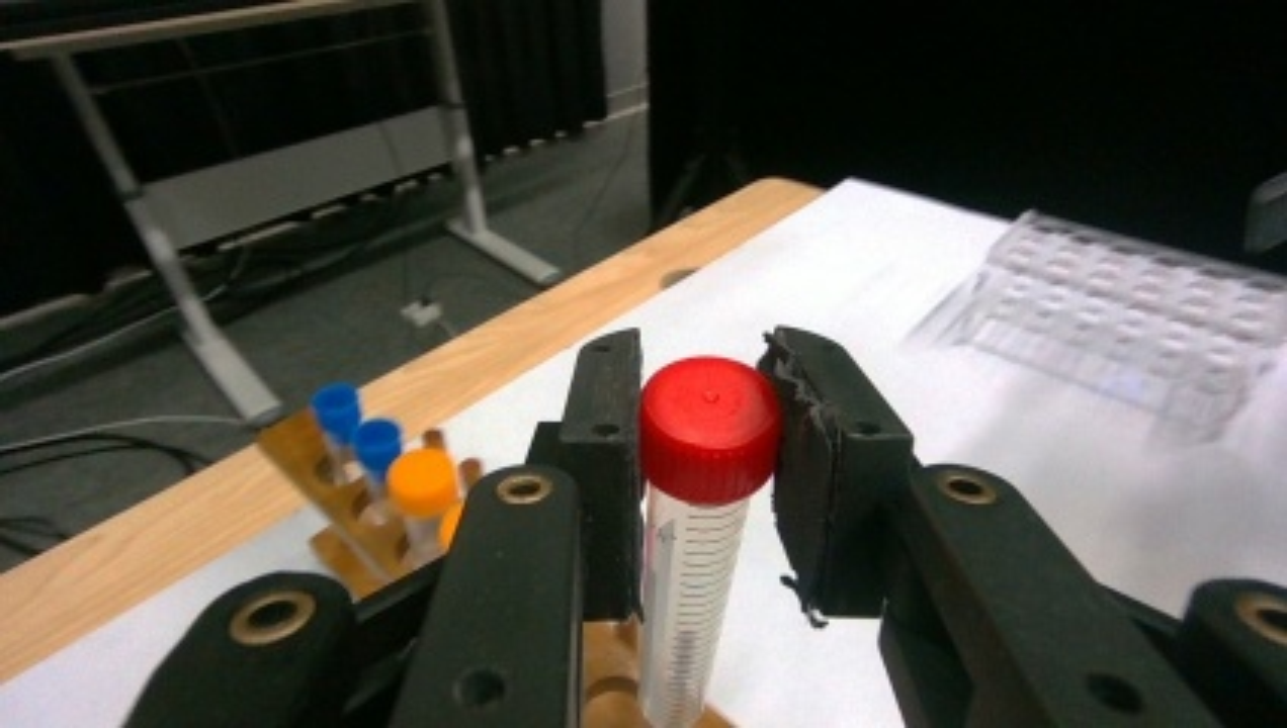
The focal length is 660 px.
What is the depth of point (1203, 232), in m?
0.838
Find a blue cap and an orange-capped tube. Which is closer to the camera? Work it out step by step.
Blue cap: pixel (338, 407), depth: about 24.1 cm
Orange-capped tube: pixel (423, 471), depth: about 20.5 cm
Compare the depths: 20.5 < 24.1
Closer to the camera: orange-capped tube
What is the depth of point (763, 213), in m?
0.678
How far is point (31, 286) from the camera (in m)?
1.632
